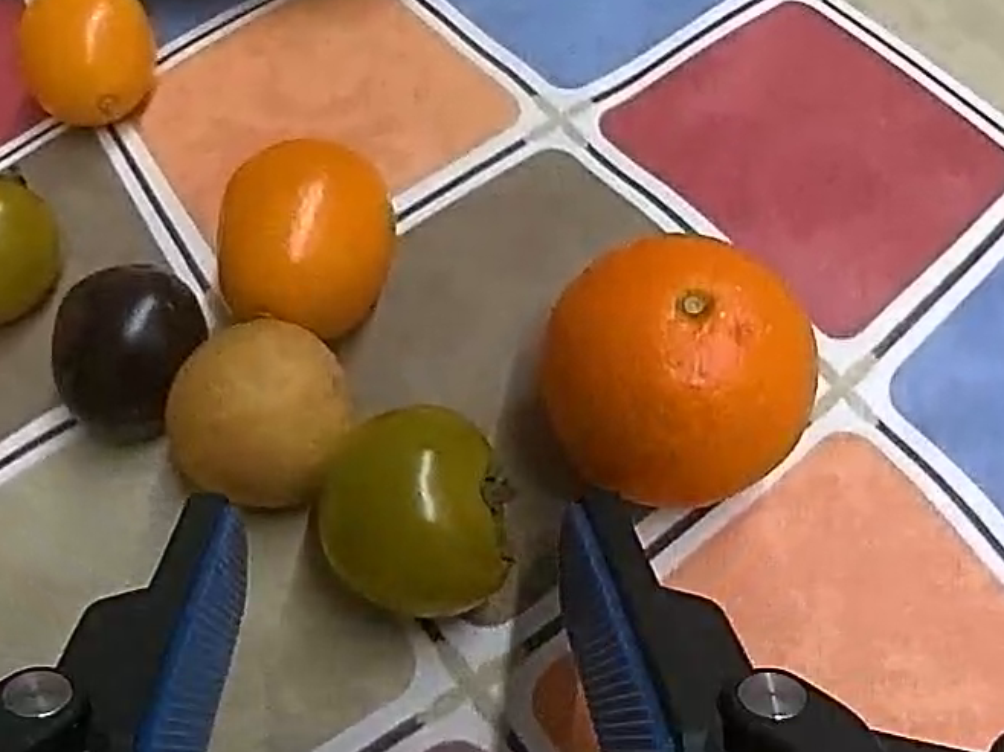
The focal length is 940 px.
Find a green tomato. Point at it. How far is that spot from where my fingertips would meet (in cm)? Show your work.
Where the fingertips would meet: at (409, 521), depth ≈ 12.9 cm
Green tomato: at (411, 531), depth ≈ 11.7 cm
Forward = object depth - fingertip depth = 11.7 - 12.9 = -1.2 cm
Right of the fingertips ≈ 0.0 cm
Down from the fingertips ≈ -0.2 cm
Straight-line distance = √(forward² + right² + down²) = √((-1.2)² + 0.0² + (-0.2)²) = 1.2 cm
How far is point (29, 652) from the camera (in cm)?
13.3
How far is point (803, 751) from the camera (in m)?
0.066
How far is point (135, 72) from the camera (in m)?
0.193
